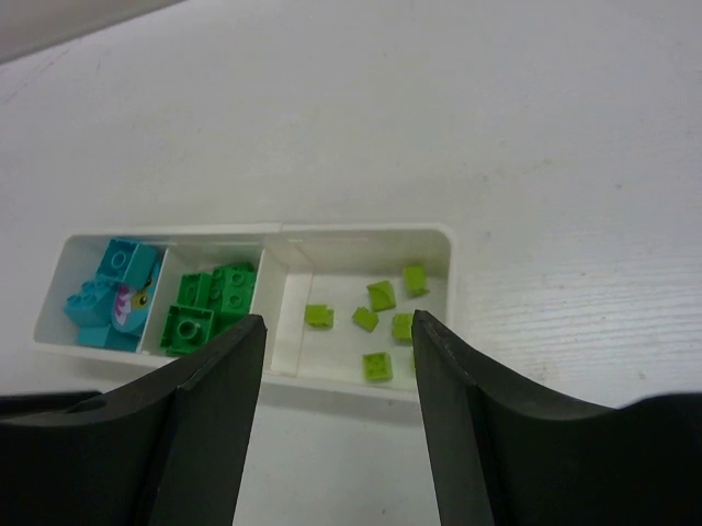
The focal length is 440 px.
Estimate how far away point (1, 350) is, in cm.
41.3
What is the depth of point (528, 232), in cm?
28.8
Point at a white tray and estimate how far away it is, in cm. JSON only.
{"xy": [323, 263], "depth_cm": 31.5}
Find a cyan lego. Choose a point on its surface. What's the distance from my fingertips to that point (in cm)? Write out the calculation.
Where the fingertips would meet: pixel (337, 322), depth ≈ 14.9 cm
Cyan lego: pixel (127, 262), depth ≈ 31.9 cm
Ahead = object depth - fingertip depth = 31.9 - 14.9 = 17.0 cm
Right of the fingertips ≈ -16.1 cm
Down from the fingertips ≈ -2.2 cm
Total distance = sqrt(ahead^2 + right^2 + down^2) = sqrt(17.0^2 + (-16.1)^2 + (-2.2)^2) = 23.5 cm
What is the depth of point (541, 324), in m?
0.27
